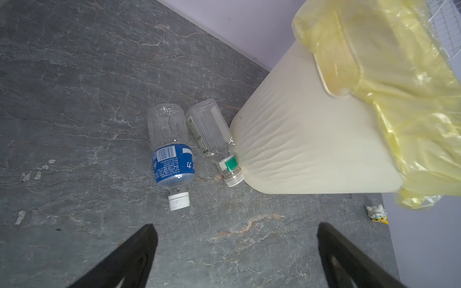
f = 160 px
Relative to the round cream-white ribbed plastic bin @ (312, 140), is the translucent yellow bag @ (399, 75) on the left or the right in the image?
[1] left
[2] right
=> [2]
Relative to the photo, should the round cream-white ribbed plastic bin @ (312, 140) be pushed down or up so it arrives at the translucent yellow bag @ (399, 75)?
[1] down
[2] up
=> [2]
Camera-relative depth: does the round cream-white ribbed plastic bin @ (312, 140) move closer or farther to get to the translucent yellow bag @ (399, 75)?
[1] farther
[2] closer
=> [2]
